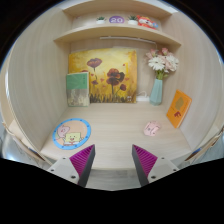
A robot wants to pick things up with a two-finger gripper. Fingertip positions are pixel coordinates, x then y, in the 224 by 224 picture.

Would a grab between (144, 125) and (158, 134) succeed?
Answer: Yes

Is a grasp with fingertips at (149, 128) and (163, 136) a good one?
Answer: No

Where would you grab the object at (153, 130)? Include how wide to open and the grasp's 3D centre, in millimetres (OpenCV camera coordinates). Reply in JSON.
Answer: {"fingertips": [[145, 125], [158, 132]], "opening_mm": 80, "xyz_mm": [196, 86, 398]}

